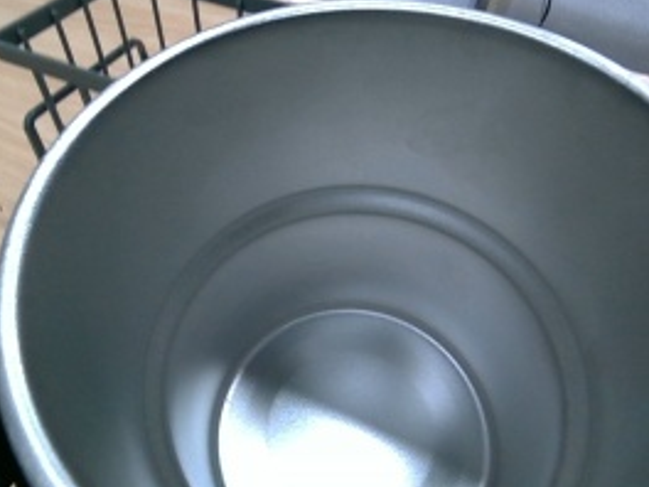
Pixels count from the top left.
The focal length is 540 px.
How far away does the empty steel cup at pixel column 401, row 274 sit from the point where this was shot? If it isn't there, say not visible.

10.8 cm

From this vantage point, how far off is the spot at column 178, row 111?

7.2 cm

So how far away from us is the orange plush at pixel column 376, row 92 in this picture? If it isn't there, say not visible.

not visible

